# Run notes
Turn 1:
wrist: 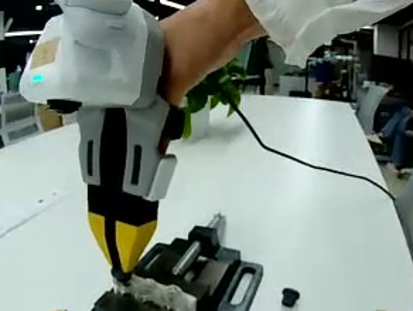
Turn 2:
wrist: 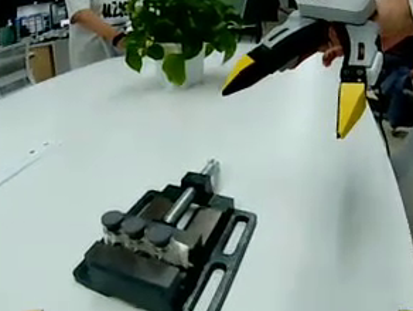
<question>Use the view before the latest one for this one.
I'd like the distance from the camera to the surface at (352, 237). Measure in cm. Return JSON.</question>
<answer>{"answer_cm": 38.7}</answer>
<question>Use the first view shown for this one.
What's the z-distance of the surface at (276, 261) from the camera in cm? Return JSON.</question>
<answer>{"answer_cm": 34.4}</answer>
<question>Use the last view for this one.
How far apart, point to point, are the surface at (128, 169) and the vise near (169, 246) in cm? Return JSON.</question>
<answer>{"answer_cm": 25.7}</answer>
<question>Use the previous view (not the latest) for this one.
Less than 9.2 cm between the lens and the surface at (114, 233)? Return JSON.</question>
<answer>{"answer": false}</answer>
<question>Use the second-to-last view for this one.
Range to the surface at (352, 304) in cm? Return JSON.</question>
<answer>{"answer_cm": 25.9}</answer>
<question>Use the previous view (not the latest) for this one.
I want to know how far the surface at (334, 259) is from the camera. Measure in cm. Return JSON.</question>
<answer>{"answer_cm": 34.1}</answer>
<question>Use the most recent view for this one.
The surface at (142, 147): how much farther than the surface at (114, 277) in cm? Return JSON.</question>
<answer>{"answer_cm": 31.2}</answer>
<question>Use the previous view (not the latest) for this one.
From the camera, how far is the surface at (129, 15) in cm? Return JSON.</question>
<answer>{"answer_cm": 14.9}</answer>
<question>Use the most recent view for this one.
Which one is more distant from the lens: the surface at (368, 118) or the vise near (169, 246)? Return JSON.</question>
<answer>{"answer": "surface at (368, 118)"}</answer>
